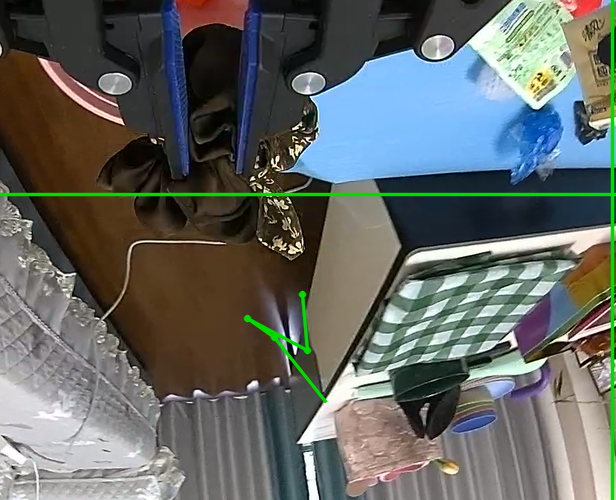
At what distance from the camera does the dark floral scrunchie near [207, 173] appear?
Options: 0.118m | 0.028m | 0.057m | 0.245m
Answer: 0.118m
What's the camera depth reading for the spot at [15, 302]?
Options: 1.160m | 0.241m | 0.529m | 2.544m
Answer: 0.529m
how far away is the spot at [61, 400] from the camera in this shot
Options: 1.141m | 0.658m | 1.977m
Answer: 0.658m
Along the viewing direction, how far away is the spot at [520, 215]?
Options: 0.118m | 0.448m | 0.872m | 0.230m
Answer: 0.448m
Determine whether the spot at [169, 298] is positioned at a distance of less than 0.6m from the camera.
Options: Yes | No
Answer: No
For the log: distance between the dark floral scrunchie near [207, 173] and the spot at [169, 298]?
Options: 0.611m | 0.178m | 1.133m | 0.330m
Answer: 1.133m
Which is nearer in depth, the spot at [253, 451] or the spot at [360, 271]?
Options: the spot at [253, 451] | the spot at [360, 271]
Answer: the spot at [360, 271]
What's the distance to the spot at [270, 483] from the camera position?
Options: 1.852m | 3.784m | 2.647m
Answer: 1.852m
